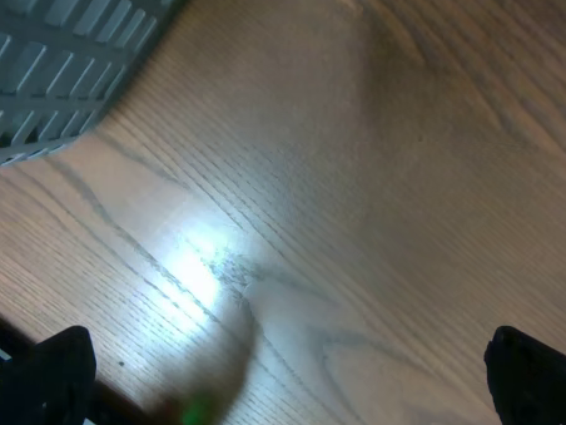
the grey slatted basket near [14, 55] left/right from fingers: 11.2 cm to the left
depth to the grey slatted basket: 16.6 cm
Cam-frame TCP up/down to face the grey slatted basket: up
